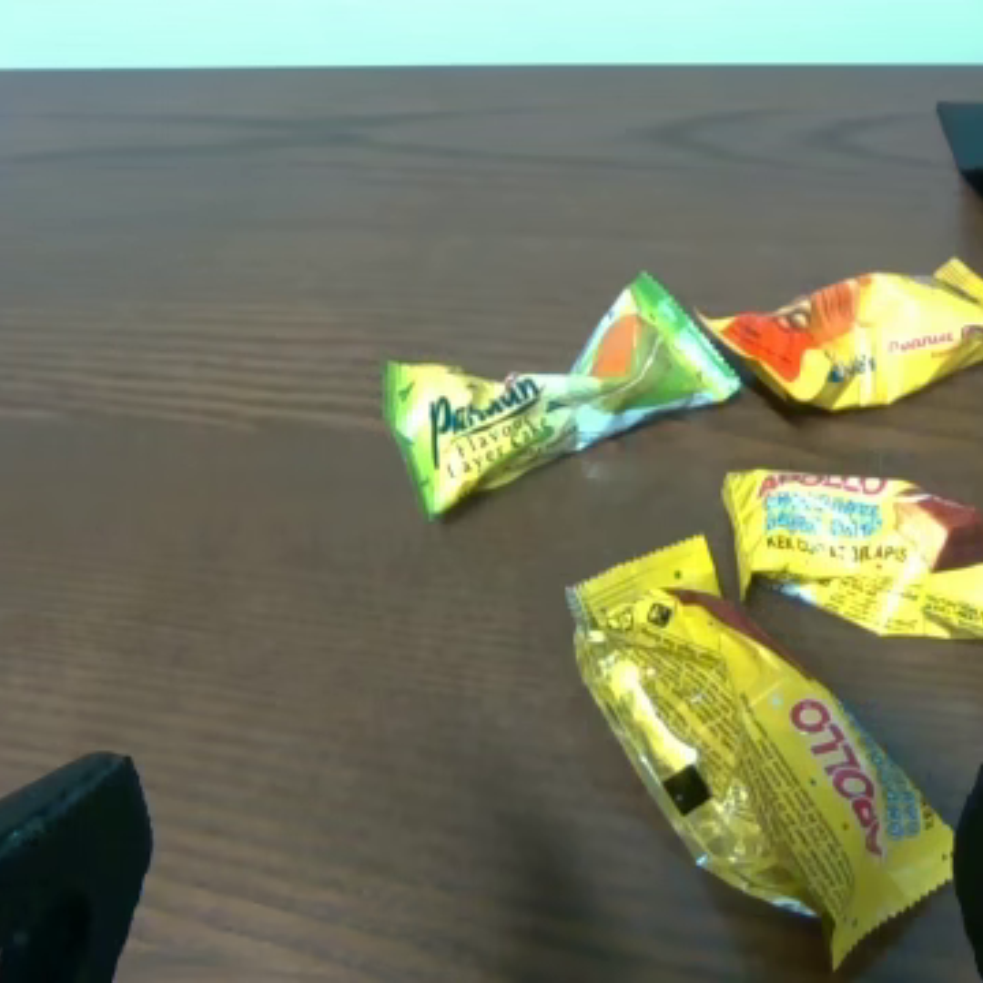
Tapping the yellow packet seen at x=801, y=817 on its left side as the camera sees it: will that move the yellow packet seen at x=801, y=817 away from the green packet seen at x=479, y=427?
yes
Which wording, farther from or closer to, turns 'the Apollo packet seen at x=875, y=337 is ___ the lens than the yellow packet seen at x=801, y=817' into an incorrect statement?
closer to
Which way would a fan aimed from the Apollo packet seen at x=875, y=337 at the green packet seen at x=479, y=427 push the air, right or left as seen by the camera?
left
Would nudging the yellow packet seen at x=801, y=817 a little to the right in the camera's view make the gap between the yellow packet seen at x=801, y=817 and the gripper smaller or larger?
larger
